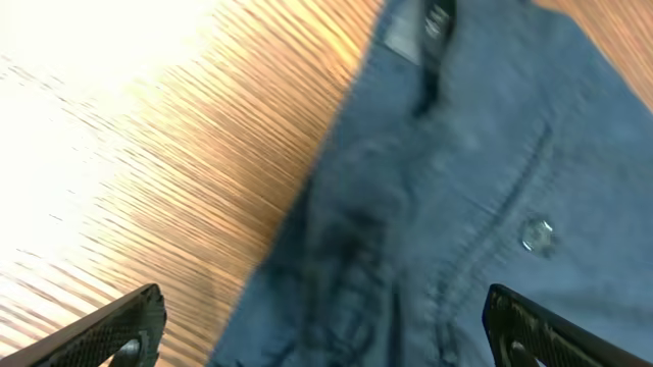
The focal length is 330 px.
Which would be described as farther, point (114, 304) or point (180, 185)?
point (180, 185)

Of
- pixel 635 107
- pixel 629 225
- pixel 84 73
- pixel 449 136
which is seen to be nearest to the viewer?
pixel 84 73

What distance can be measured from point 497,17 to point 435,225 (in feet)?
0.32

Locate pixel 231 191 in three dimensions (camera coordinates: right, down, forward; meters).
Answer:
(-0.039, 0.003, 0.135)

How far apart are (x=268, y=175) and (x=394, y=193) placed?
58 mm

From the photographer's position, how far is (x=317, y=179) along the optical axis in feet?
0.47

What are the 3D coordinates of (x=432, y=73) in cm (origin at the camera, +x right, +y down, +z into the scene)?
(4.6, -4.8, 14.4)

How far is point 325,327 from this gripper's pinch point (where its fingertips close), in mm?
76

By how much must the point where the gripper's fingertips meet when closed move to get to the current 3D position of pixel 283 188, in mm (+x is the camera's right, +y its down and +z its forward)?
(-18, -32, 45)

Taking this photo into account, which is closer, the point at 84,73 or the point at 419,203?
the point at 84,73

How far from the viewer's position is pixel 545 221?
7.18 inches

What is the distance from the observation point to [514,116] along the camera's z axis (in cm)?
16.1

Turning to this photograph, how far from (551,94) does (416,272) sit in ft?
0.36

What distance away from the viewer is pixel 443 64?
145 mm

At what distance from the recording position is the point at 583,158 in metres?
0.18

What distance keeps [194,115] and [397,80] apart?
8.4cm

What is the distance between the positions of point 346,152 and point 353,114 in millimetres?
16

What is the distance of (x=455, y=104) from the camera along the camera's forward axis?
0.15 metres

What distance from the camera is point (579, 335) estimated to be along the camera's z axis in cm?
6.5

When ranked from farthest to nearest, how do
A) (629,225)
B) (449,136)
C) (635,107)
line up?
(629,225) > (635,107) > (449,136)

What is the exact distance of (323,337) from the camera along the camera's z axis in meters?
0.16

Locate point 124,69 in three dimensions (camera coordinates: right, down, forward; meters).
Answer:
(-0.071, -0.040, 0.115)

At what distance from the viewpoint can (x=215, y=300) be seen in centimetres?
14.5

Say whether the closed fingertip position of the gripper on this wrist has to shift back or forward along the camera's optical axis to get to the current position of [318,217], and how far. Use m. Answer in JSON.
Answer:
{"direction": "forward", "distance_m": 0.052}

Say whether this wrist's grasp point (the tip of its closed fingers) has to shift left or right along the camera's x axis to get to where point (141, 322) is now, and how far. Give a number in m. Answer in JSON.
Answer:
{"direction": "left", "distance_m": 0.046}

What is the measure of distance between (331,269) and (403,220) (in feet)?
0.14

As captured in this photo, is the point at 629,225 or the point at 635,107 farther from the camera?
the point at 629,225
